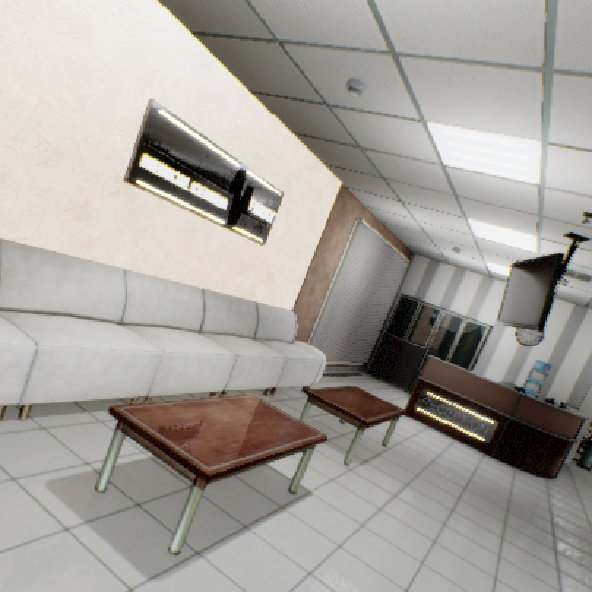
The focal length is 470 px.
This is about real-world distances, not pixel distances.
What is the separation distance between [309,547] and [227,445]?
3.08 feet

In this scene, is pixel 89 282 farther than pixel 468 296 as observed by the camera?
No

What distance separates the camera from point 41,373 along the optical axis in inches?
122

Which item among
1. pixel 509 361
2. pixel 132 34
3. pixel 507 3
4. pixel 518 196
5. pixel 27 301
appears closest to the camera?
pixel 507 3

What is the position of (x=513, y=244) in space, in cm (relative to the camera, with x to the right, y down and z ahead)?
(332, -74, 747)

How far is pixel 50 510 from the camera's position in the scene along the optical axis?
2330 millimetres

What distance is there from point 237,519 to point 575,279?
23.8 feet

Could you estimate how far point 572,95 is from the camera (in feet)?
10.4

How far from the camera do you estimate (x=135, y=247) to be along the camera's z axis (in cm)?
464

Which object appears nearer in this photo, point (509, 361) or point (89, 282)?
point (89, 282)

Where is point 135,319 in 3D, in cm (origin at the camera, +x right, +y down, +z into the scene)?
(-158, 24, 451)

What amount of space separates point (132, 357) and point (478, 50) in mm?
3243

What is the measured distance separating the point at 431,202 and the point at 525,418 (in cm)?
391

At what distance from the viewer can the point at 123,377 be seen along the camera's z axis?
3767 millimetres

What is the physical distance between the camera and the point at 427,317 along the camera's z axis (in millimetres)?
11414

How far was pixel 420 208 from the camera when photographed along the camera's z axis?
7441mm

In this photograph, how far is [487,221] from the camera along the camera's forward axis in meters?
6.74

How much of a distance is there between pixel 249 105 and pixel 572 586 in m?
5.65

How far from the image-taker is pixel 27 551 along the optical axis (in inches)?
78.6

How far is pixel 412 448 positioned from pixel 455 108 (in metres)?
4.46

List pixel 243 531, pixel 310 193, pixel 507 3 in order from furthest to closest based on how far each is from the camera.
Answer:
pixel 310 193, pixel 243 531, pixel 507 3

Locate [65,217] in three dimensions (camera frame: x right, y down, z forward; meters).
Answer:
(-1.93, -0.64, 3.91)

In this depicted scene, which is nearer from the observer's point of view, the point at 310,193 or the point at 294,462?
the point at 294,462
